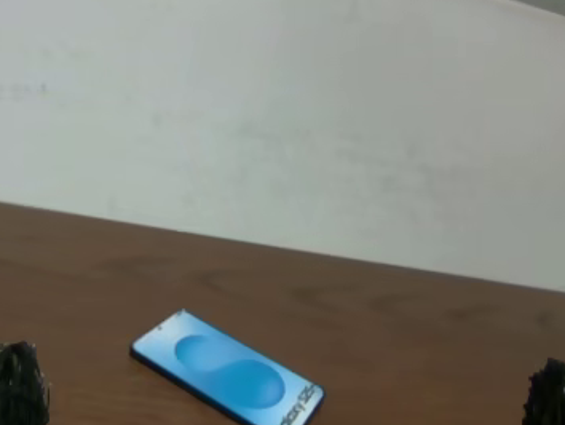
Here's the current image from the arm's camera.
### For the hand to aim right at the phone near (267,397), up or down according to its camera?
down

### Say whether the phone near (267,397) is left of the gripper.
yes

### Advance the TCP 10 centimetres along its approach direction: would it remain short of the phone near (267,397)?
yes

